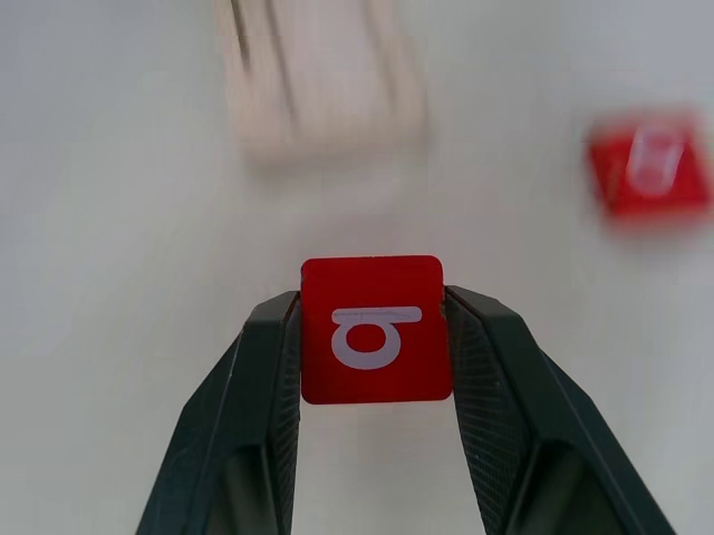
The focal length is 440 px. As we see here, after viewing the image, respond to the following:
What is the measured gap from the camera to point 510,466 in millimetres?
63

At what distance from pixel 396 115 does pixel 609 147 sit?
0.069m

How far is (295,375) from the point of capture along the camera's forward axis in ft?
0.264

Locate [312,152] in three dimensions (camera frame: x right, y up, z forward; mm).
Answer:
(-12, 36, 138)

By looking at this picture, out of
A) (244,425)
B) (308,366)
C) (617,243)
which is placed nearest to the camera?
(244,425)

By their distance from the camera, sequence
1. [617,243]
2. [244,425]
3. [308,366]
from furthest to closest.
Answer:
[617,243] > [308,366] > [244,425]

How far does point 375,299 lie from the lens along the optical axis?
0.096 meters

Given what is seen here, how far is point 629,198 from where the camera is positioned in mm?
130

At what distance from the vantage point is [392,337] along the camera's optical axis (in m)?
0.094

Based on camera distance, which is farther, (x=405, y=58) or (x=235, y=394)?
(x=405, y=58)

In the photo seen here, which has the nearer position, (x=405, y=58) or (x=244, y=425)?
(x=244, y=425)

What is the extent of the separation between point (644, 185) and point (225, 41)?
138mm

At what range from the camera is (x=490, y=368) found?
6.9 centimetres

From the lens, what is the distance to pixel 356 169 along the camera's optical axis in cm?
13.9

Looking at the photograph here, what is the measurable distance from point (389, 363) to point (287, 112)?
88 mm

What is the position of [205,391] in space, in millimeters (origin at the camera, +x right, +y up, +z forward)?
(-22, -19, 67)

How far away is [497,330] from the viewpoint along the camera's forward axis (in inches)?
2.86

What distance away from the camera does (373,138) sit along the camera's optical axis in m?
0.140

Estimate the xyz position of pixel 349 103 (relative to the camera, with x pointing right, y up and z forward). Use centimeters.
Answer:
(0.0, 5.3, 14.1)

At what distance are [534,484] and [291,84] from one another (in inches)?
5.06
